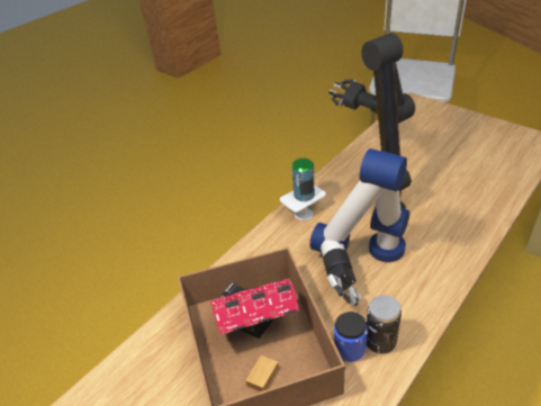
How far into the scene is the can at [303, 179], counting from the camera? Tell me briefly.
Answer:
Roughly 1.54 meters.
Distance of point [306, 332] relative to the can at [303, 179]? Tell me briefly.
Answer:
They're about 0.46 meters apart.
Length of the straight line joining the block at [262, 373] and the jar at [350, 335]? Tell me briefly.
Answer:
They're about 0.23 meters apart.
